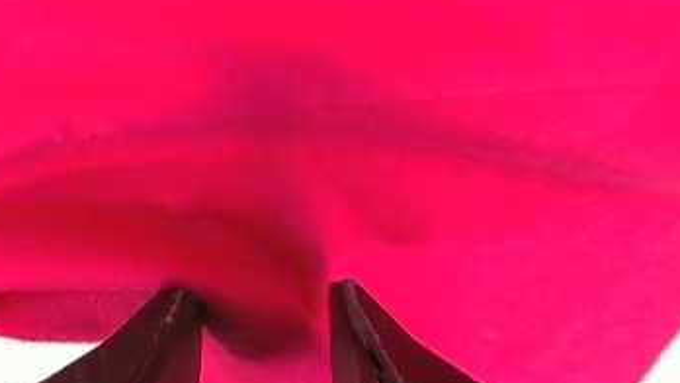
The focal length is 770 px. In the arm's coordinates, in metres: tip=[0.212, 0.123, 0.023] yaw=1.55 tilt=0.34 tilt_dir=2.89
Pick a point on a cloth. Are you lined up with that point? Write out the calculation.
Cloth: pixel (30, 28)
Going straight down, the gripper lands at: (260, 275)
Error right in the picture: about -0.038 m
Error up in the picture: about 0.051 m
Picture right, in the arm's axes = (cos(yaw), sin(yaw)) = (cos(1.55), sin(1.55)) = (0.021, 1.000)
Picture up, in the arm's axes = (-sin(yaw), cos(yaw)) = (-1.000, 0.021)
Move = error right * picture right + error up * picture up = -0.038 * (0.021, 1.000) + 0.051 * (-1.000, 0.021) = (-0.052, -0.037) m
Target = tip + move = (0.212, 0.123) + (-0.052, -0.037) = (0.160, 0.086) m
Length of the move = sqrt((-0.052)^2 + (-0.037)^2) = 0.064 m
Lined up (within 0.02 m)? 0.064 >= 0.02, so no
